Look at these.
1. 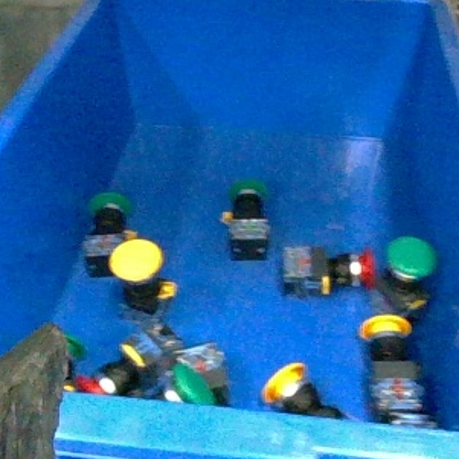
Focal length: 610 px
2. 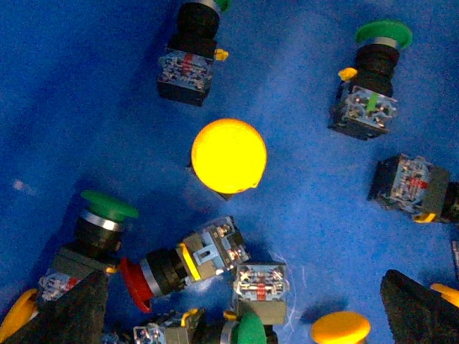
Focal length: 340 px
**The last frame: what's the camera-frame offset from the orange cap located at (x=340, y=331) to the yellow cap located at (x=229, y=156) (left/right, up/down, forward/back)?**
Left 7.1 centimeters, up 10.0 centimeters and back 4.9 centimeters

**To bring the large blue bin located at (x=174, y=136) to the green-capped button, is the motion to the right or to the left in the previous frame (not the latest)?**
Right

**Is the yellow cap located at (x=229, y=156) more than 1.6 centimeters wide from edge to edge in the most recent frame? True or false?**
True

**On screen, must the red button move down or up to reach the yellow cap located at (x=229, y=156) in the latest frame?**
Up

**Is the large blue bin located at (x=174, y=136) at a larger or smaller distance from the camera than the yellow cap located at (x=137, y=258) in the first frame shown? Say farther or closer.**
Farther

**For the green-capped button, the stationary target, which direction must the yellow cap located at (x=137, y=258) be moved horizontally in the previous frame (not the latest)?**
Right

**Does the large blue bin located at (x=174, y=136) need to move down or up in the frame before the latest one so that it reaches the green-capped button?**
Down

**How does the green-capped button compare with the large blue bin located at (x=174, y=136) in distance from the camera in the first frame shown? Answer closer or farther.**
Closer

